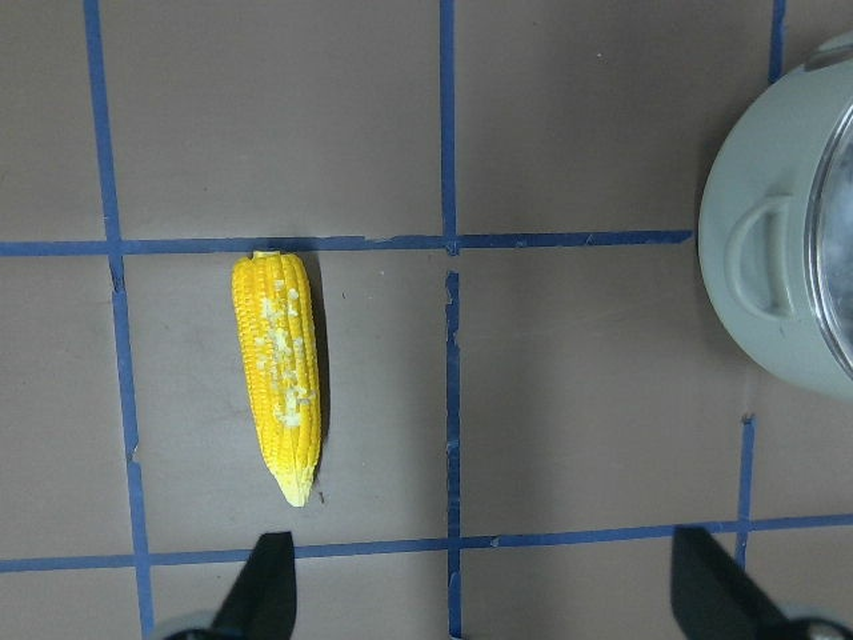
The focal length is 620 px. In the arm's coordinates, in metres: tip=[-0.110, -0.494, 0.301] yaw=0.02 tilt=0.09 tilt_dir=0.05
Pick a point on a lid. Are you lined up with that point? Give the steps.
Lid: pixel (831, 207)
Spot straight below the gripper: (413, 355)
Gap right in the image ≈ 0.224 m
Gap up in the image ≈ 0.096 m
Image right, in the arm's axes = (cos(yaw), sin(yaw)) = (cos(0.02), sin(0.02)) = (1.000, 0.020)
Image up, in the arm's axes = (-sin(yaw), cos(yaw)) = (-0.020, 1.000)
Move = gap right × image right + gap up × image up = 0.224 × (1.000, 0.020) + 0.096 × (-0.020, 1.000) = (0.222, 0.100) m
Goal = tip + move = (-0.110, -0.494) + (0.222, 0.100) = (0.112, -0.394) m
Distance to move = √(0.222² + 0.100²) = 0.243 m
Lined up (within 0.02 m)? 0.243 ≥ 0.02, so no
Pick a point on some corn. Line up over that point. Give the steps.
Corn: pixel (271, 290)
Spot straight below the gripper: (413, 355)
Gap right in the image ≈ -0.093 m
Gap up in the image ≈ 0.054 m
Image right, in the arm's axes = (cos(yaw), sin(yaw)) = (cos(0.02), sin(0.02)) = (1.000, 0.020)
Image up, in the arm's axes = (-sin(yaw), cos(yaw)) = (-0.020, 1.000)
Move = gap right × image right + gap up × image up = -0.093 × (1.000, 0.020) + 0.054 × (-0.020, 1.000) = (-0.094, 0.052) m
Goal = tip + move = (-0.110, -0.494) + (-0.094, 0.052) = (-0.204, -0.442) m
Distance to move = √((-0.094)² + 0.052²) = 0.107 m
Lined up to begin with (within 0.02 m)? 0.107 ≥ 0.02, so no
